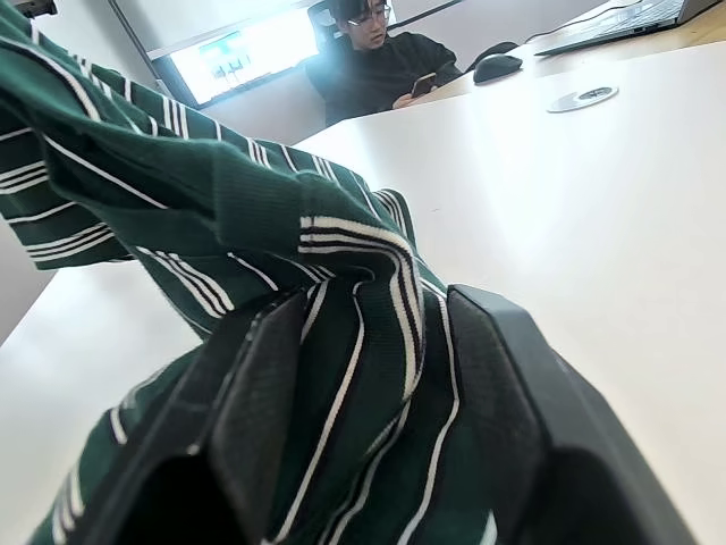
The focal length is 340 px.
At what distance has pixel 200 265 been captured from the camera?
0.091 m

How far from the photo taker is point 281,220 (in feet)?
0.253

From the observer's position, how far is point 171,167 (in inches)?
3.00

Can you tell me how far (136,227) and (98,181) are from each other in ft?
0.043

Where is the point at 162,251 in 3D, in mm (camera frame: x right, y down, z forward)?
(-53, -9, 90)

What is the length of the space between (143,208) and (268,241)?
0.034m

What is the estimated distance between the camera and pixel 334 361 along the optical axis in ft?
0.309

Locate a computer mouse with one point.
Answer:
[498, 69]

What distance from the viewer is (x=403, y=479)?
0.095 m

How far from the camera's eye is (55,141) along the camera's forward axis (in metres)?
0.079

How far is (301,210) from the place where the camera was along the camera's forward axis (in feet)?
0.255

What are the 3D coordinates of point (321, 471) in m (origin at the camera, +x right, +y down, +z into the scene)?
(-0.012, 0.046, 0.086)

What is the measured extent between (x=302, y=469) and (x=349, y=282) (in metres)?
0.049

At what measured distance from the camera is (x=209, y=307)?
0.100 metres

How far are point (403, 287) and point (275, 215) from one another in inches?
1.51
